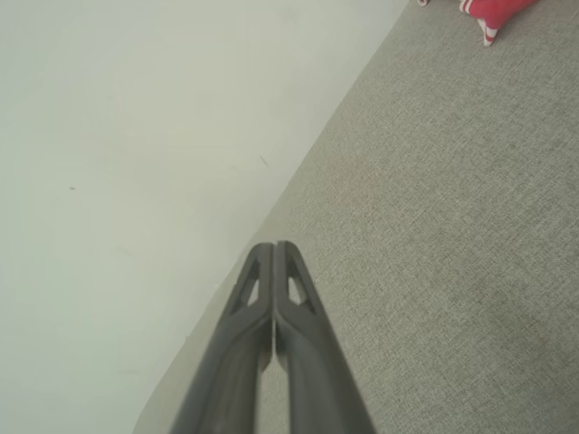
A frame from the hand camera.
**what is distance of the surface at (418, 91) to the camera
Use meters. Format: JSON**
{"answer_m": 0.322}

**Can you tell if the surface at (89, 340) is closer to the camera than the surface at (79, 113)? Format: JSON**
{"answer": false}

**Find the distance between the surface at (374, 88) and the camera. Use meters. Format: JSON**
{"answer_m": 0.407}

